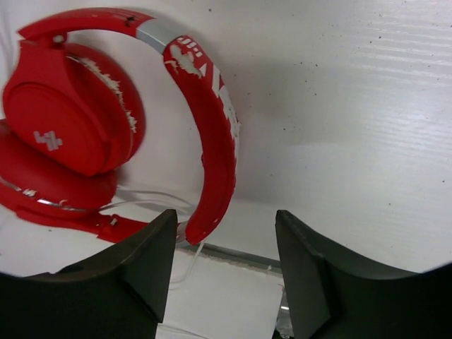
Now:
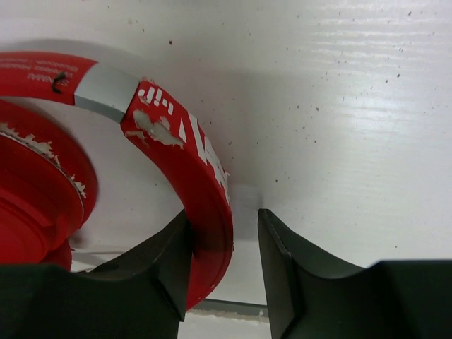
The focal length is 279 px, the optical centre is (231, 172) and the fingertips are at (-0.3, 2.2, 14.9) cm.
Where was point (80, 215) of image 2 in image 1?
[129, 145]
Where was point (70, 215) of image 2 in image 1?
[122, 142]
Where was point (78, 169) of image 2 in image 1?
[133, 108]
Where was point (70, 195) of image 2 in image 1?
[125, 126]
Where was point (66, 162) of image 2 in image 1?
[126, 100]
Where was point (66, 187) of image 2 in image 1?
[123, 119]
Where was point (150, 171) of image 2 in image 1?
[187, 117]
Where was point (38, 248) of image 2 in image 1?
[95, 161]
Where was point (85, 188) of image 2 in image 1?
[136, 123]
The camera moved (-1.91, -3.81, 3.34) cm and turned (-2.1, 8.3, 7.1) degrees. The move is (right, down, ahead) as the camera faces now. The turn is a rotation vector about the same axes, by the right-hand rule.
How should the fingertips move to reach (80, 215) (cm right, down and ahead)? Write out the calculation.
Match in image 1: (129, 145)
Lens distortion: small
Without the rotation = (129, 145) rotated by (2.1, -8.3, -7.1) degrees = (76, 149)
Shift in y = 149 - 215 = -66 px
Pixels from centre = 149 - 172 = -23 px
Depth = (focal length * move down - pixels from centre * move ahead) / shift = (279 * (-3.81) - (-23) * 3.34) / (-66) = (-1062.99 - (-76.82)) / (-66) = -986.17 / (-66) = 14.9 cm
Right of the camera = (x - centre x) * depth / focal length = (80 - 231) * 14.9 / 279 = -8.1 cm
Down from the camera = (y - centre y) * depth / focal length = (215 - 172) * 14.9 / 279 = 2.3 cm
Offset = (right, down, depth) - fingertips = (-8.1, 2.3, 14.9) - (-0.3, 2.2, 14.9) = (-7.8, 0.1, 0.0) cm
Between the fingers? no
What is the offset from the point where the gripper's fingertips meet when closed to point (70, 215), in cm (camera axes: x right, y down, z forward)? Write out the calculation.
Match in image 1: (122, 142)
Lens distortion: small
Without the rotation = (122, 142) rotated by (2.1, -8.3, -7.1) degrees = (68, 146)
Shift in y = 146 - 215 = -69 px
Pixels from centre = 146 - 172 = -26 px
Depth = (focal length * move down - pixels from centre * move ahead) / shift = (279 * (-3.81) - (-26) * 3.34) / (-69) = (-1062.99 - (-86.84)) / (-69) = -976.15 / (-69) = 14.1 cm
Right of the camera = (x - centre x) * depth / focal length = (70 - 231) * 14.1 / 279 = -8.1 cm
Down from the camera = (y - centre y) * depth / focal length = (215 - 172) * 14.1 / 279 = 2.2 cm
Offset = (right, down, depth) - fingertips = (-8.1, 2.2, 14.1) - (-0.3, 2.2, 14.9) = (-7.8, 0.0, -0.8) cm
Between the fingers? no
